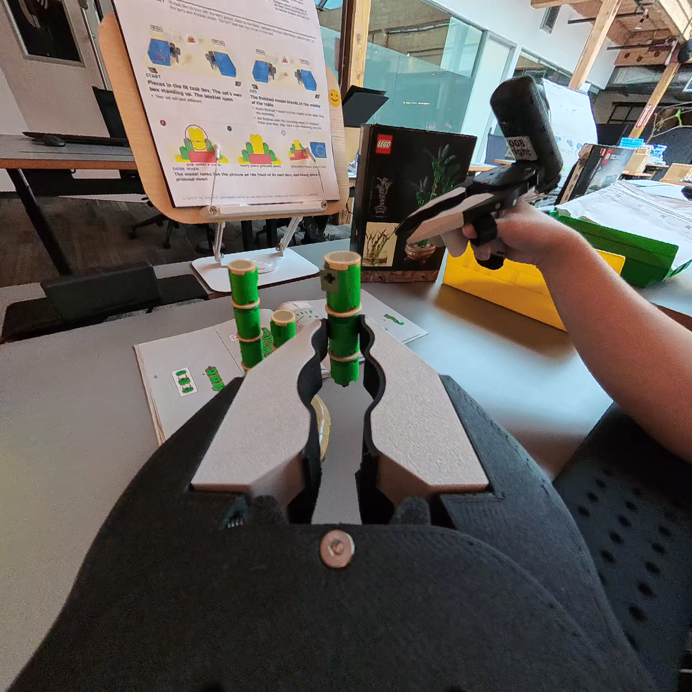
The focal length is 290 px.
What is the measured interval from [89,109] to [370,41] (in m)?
3.52

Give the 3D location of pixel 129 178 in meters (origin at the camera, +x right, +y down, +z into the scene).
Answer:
(-1.017, -0.786, 1.367)

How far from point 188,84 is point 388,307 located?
0.43 meters

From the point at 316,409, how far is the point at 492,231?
0.906ft

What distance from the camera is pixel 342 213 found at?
331.0cm

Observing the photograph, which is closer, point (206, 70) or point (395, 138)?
point (206, 70)

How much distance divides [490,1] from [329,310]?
7.20 meters

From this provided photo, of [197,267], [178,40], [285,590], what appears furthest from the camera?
[197,267]

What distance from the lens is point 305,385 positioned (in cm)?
9.7

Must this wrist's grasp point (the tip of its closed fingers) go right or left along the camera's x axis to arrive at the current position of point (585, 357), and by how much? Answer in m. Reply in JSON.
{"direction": "right", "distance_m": 0.275}

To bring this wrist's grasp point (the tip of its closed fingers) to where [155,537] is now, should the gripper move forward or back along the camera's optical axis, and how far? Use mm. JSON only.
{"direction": "back", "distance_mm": 97}

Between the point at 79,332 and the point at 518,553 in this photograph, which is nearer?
the point at 518,553

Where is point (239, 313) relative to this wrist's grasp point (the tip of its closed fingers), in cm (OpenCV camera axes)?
(-6.7, -0.6, 3.2)

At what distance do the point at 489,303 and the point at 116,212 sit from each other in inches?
152.09

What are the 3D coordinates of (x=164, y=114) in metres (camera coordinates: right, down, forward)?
(-0.238, -0.304, 0.381)

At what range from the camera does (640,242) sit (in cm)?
64.8

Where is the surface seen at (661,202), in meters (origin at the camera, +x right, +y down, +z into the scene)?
(0.826, -0.376, 0.760)

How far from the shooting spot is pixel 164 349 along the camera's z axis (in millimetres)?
383

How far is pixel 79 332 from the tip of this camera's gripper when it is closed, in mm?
433

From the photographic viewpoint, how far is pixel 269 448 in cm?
7.2

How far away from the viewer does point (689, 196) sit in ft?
2.63

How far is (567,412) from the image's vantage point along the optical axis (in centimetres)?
36.5

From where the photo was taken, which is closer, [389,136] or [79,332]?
[79,332]

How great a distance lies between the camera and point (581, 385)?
16.12 inches

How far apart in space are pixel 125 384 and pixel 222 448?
1.121 ft

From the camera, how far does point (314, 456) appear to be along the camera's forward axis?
7.7 cm

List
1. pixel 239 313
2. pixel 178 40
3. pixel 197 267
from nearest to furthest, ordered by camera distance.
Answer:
pixel 239 313 < pixel 178 40 < pixel 197 267
